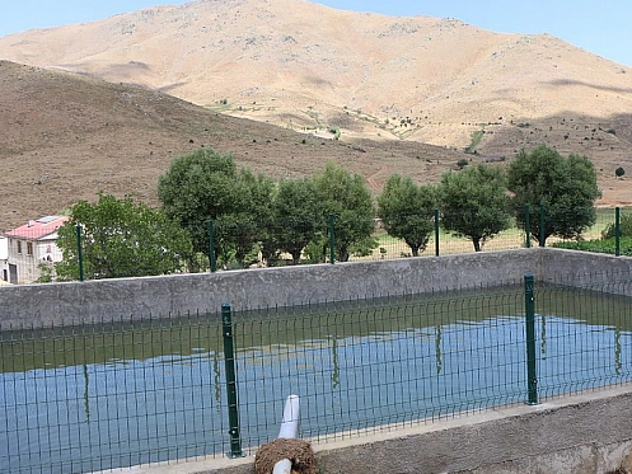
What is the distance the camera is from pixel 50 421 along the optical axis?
35.0 ft

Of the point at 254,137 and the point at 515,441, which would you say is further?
the point at 254,137

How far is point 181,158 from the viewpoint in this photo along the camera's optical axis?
23947 millimetres

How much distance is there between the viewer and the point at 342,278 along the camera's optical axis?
19.2 m

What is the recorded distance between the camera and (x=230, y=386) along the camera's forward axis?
6.89 meters

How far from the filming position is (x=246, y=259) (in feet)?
75.6

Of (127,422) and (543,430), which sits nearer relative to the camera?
(543,430)

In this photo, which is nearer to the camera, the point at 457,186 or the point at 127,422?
the point at 127,422

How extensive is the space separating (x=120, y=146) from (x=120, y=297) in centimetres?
4714

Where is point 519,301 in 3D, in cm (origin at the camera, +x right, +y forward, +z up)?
(457, 1870, -146)

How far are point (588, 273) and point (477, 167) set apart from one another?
1047cm

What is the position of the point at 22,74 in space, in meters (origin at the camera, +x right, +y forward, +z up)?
(-28.06, 79.21, 15.55)

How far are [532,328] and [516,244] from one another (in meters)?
21.1

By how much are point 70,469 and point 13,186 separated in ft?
153

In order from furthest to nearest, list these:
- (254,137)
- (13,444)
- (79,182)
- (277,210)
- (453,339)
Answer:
(254,137)
(79,182)
(277,210)
(453,339)
(13,444)

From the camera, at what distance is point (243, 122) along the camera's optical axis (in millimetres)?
76246

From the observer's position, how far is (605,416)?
313 inches

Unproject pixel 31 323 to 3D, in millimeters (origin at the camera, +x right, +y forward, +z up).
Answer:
(-5854, 17021, -1777)

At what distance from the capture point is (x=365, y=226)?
25484 millimetres

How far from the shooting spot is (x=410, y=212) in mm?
28376

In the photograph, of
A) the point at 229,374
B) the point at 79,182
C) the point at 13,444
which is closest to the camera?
the point at 229,374

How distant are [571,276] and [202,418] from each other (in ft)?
43.1

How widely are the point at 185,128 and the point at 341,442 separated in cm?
6557
